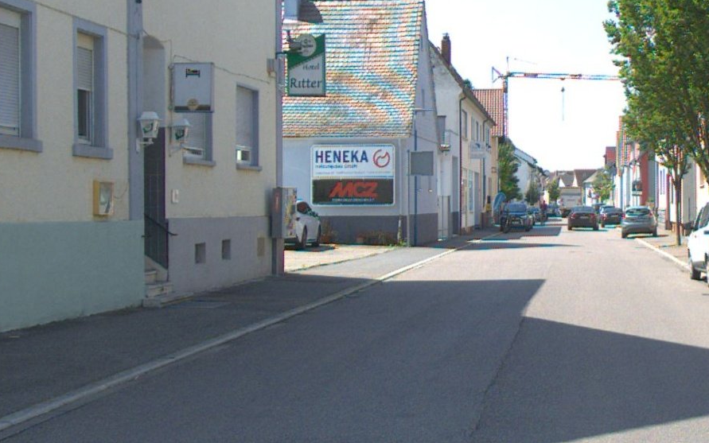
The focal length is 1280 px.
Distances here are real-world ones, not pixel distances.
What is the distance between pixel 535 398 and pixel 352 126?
124 ft

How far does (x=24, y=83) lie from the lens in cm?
1663

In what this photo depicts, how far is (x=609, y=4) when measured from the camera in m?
36.0

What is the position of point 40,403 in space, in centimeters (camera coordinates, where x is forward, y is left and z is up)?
(1089, 257, -143)

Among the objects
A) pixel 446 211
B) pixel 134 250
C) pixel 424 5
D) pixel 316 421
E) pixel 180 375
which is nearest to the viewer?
pixel 316 421

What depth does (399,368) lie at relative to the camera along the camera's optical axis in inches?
492

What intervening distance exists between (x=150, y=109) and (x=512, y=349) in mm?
9591

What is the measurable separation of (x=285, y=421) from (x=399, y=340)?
5.73 meters

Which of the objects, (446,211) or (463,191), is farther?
(463,191)

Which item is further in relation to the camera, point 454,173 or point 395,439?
point 454,173

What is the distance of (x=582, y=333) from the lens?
50.9ft

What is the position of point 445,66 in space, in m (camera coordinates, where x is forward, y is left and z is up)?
(64.67, -4.59, 7.47)

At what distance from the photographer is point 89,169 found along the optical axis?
59.6 feet

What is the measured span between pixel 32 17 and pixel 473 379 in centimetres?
817

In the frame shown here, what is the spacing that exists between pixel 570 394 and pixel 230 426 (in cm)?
288

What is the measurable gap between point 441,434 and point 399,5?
43.3 metres

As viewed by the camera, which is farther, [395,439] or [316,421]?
[316,421]

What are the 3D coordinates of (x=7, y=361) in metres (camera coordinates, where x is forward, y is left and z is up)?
(13.25, 3.45, -1.33)

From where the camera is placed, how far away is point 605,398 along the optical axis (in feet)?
33.5

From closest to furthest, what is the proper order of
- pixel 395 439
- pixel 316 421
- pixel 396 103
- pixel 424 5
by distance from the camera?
1. pixel 395 439
2. pixel 316 421
3. pixel 396 103
4. pixel 424 5

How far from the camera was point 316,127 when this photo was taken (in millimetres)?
47976

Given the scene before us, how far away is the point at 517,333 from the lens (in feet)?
51.0

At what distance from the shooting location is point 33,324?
16435 millimetres
